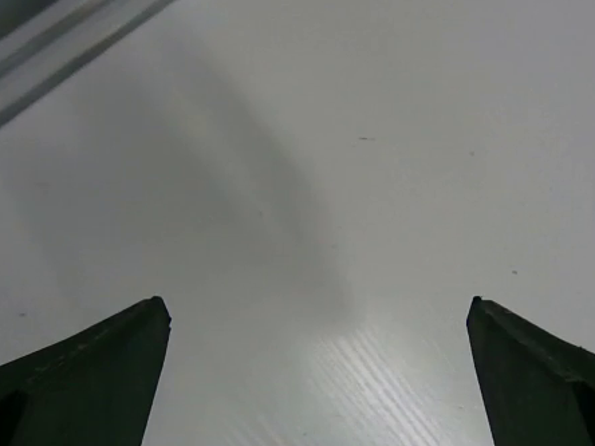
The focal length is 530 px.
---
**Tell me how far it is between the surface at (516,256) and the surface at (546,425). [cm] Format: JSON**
{"result_cm": 22.4}

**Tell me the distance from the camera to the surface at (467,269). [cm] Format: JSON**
{"result_cm": 29.6}

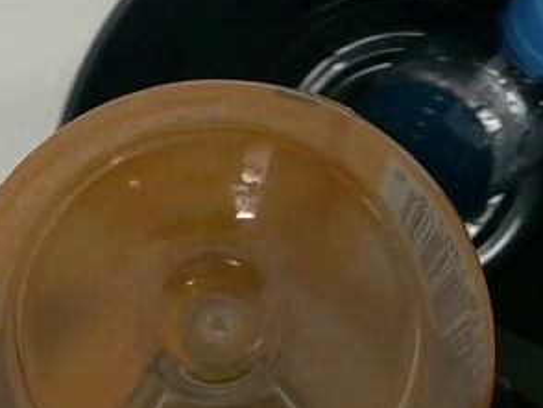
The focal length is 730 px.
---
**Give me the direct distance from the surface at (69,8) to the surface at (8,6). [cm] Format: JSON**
{"result_cm": 4.1}

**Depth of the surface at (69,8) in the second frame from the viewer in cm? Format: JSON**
{"result_cm": 43.5}

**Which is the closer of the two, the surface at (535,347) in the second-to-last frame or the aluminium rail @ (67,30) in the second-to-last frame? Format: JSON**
{"result": "surface at (535,347) in the second-to-last frame"}

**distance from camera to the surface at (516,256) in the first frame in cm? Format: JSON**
{"result_cm": 29.9}

